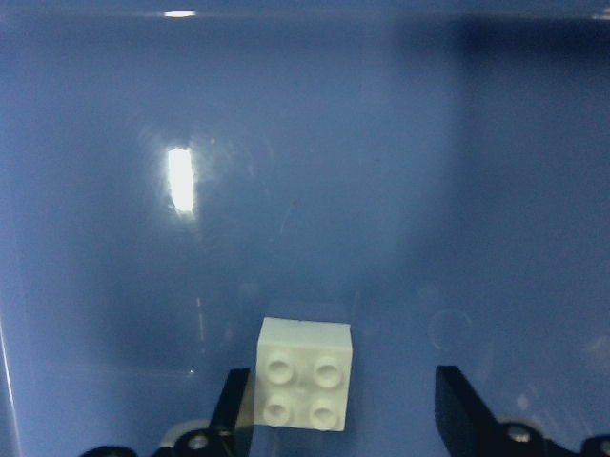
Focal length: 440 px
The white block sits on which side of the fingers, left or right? Left.
